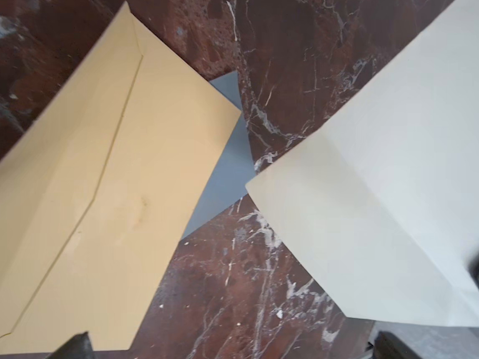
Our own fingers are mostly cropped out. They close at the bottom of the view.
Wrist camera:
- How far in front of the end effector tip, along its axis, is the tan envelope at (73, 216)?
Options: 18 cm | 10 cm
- 10 cm
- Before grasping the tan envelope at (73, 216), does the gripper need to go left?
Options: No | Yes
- Yes
